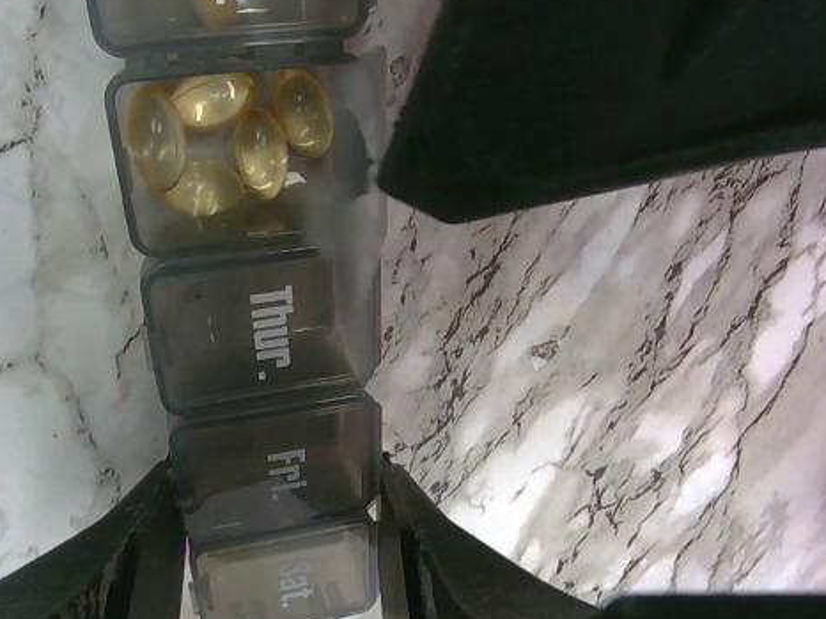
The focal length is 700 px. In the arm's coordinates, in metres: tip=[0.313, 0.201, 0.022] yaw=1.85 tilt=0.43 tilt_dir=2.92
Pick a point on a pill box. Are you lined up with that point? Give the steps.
Pill box: pixel (284, 580)
Going straight down, the gripper lands at: (283, 480)
Offset right in the picture ≈ -0.003 m
Offset up in the picture ≈ -0.014 m
Picture right, in the arm's axes = (cos(yaw), sin(yaw)) = (cos(1.85), sin(1.85)) = (-0.276, 0.961)
Picture up, in the arm's axes = (-sin(yaw), cos(yaw)) = (-0.961, -0.276)
Move = offset right * picture right + offset up * picture up = -0.003 * (-0.276, 0.961) + (-0.014) * (-0.961, -0.276) = (0.014, 0.001) m
New position = tip + move = (0.313, 0.201) + (0.014, 0.001) = (0.327, 0.202) m
Distance to move = sqrt(0.014^2 + 0.001^2) = 0.014 m
Lined up (within 0.02 m)? 0.014 < 0.02, so yes
